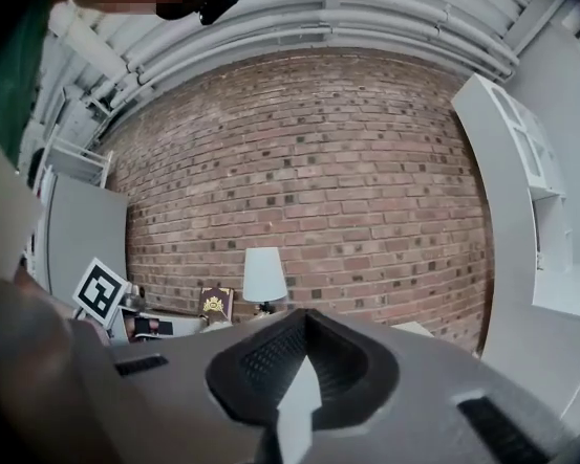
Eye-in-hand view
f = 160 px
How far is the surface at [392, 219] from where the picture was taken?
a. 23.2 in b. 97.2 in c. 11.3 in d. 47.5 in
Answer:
a
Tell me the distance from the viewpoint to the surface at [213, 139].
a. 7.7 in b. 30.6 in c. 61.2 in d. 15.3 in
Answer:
b
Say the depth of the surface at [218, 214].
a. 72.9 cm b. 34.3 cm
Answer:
a
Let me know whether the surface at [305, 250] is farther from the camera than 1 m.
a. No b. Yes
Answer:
a
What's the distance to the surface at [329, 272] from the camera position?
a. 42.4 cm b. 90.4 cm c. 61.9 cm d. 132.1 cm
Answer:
c
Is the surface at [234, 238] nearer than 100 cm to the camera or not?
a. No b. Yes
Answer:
b
